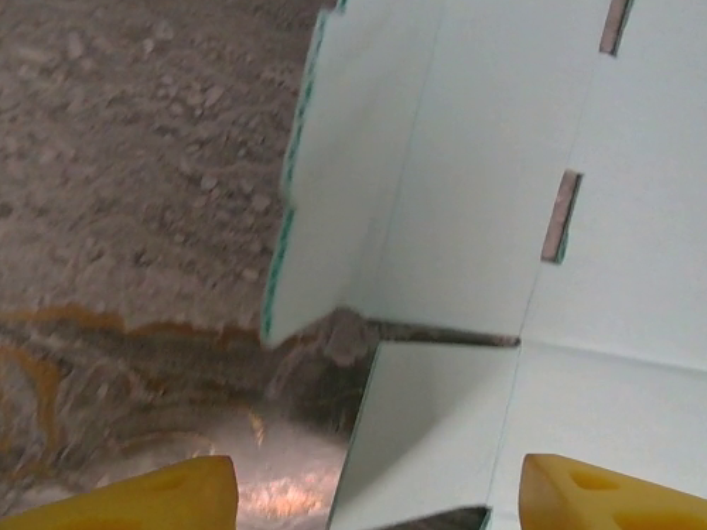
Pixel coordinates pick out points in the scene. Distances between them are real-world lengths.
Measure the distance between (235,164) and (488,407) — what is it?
0.247 ft

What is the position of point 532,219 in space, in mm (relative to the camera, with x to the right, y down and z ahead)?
(38, -10, 119)

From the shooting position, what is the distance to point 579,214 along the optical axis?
0.399 ft

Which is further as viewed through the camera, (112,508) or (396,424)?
(396,424)

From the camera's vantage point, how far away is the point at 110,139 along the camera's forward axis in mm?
94

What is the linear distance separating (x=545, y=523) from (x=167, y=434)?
0.224ft

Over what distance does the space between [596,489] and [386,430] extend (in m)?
0.050

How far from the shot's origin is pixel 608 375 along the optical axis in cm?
13.1

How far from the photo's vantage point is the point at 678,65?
123 mm

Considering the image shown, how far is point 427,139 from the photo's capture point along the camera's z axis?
10.9 cm

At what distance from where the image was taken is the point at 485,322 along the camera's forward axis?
0.119m

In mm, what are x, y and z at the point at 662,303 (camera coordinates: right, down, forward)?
(75, 9, 132)

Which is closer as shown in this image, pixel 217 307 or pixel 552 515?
pixel 552 515

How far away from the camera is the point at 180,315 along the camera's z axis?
102mm

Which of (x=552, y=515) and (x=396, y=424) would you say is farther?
(x=396, y=424)

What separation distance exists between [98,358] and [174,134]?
0.042 meters

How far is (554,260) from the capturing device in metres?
0.122

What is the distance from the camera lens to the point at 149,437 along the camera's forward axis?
4.07 inches

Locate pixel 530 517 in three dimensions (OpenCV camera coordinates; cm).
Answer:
(2.8, 4.0, 8.6)

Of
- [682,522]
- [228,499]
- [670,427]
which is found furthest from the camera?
[670,427]

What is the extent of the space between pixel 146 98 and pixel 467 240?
2.60 inches

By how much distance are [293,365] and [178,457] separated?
28 mm

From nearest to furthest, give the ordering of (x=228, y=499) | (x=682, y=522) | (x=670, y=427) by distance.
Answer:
(x=682, y=522), (x=228, y=499), (x=670, y=427)
